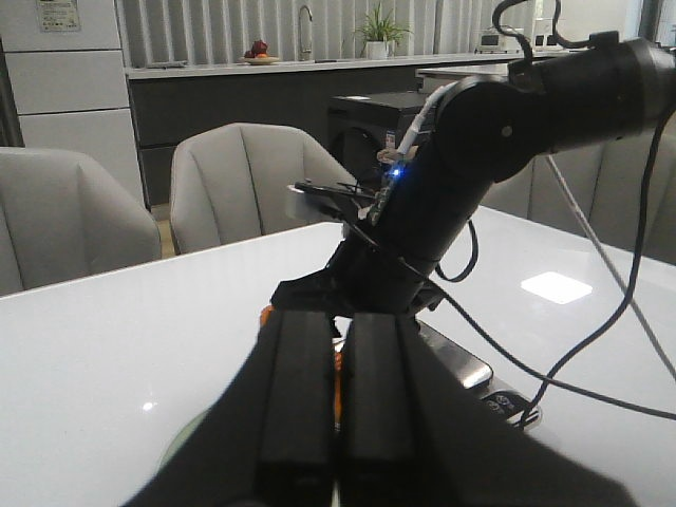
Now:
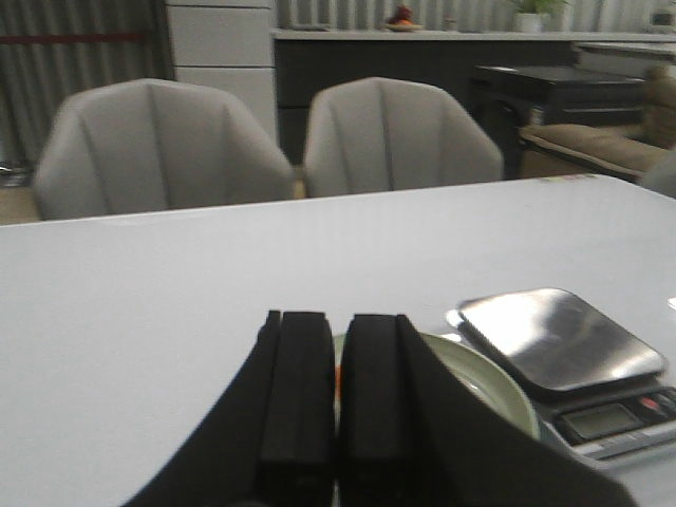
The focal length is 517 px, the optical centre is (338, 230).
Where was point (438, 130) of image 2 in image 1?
[301, 168]
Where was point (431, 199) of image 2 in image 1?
[299, 240]
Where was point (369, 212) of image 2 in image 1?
[240, 262]
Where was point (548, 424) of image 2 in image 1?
hidden
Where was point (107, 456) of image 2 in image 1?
out of view
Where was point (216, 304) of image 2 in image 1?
[86, 390]
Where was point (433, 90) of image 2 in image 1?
[292, 131]
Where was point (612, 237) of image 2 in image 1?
[455, 257]
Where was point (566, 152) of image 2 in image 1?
hidden
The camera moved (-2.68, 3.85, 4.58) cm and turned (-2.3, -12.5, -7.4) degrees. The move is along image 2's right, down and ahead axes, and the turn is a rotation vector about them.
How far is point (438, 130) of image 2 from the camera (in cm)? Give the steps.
Same point in image 1: (301, 168)
Lens distortion: small
With the camera's turn undone = (301, 168) rotated by (2.3, 12.5, 7.4) degrees = (424, 149)
Parallax in y = 149 - 130 = 19 px
Pixels from centre = 149 - 230 = -81 px
Depth = (focal length × move down - pixels from centre × move ahead) / parallax = (517 × 3.85 - (-81) × 4.58) / 19 = (1990.45 - (-370.98)) / 19 = 2361.43 / 19 = 124.3 cm
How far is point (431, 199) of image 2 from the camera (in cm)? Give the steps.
Same point in image 1: (299, 240)
Lens distortion: small
With the camera's turn undone = (299, 240) rotated by (2.3, 12.5, 7.4) degrees = (412, 221)
Parallax in y = 221 - 199 = 22 px
Pixels from centre = 221 - 230 = -9 px
Depth = (focal length × move down - pixels from centre × move ahead) / parallax = (517 × 3.85 - (-9) × 4.58) / 22 = (1990.45 - (-41.22)) / 22 = 2031.67 / 22 = 92.3 cm
